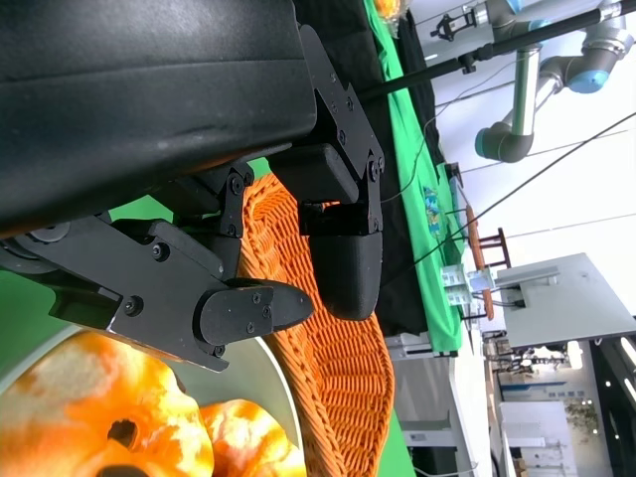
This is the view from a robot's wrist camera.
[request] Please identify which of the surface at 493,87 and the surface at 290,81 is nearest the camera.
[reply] I'd say the surface at 290,81.
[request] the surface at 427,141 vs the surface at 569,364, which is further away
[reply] The surface at 569,364 is farther.
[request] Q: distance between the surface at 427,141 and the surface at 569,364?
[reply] I get 5792 mm.
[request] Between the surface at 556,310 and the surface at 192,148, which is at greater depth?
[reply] Looks like the surface at 556,310.
